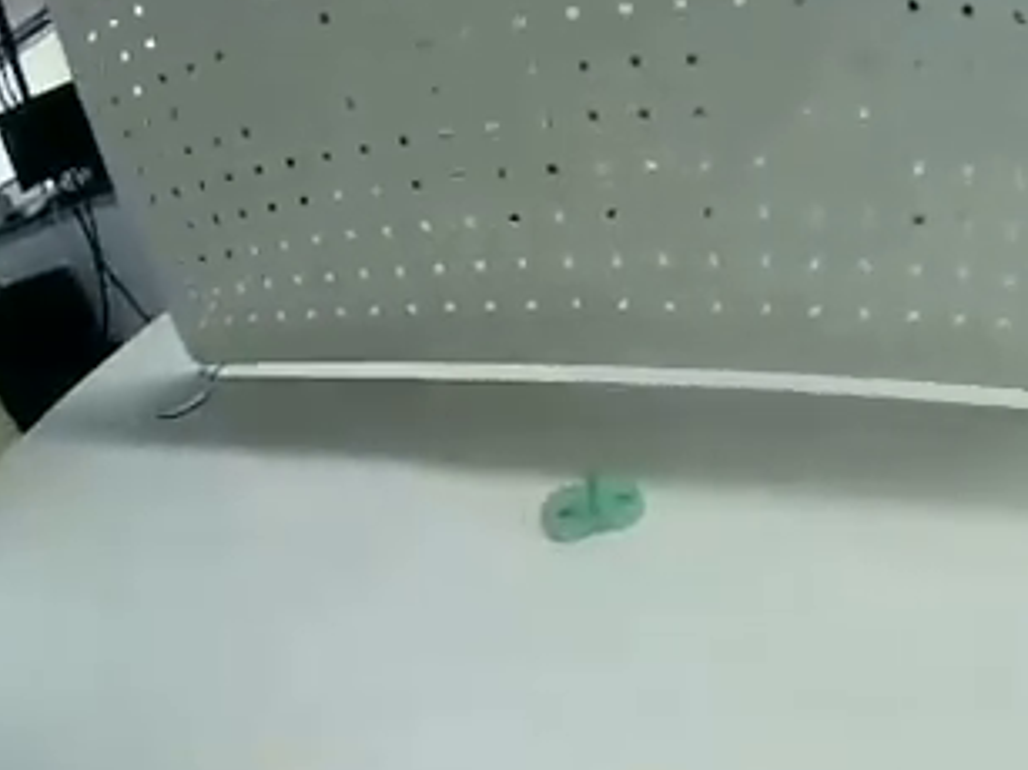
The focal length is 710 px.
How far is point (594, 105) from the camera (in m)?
0.297
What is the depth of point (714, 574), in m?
0.274
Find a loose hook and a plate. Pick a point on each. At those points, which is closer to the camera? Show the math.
Loose hook: pixel (594, 510), depth ≈ 31.4 cm
Plate: pixel (688, 82), depth ≈ 27.2 cm
Compare the depths: 27.2 < 31.4
Closer: plate
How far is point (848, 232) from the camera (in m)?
0.286
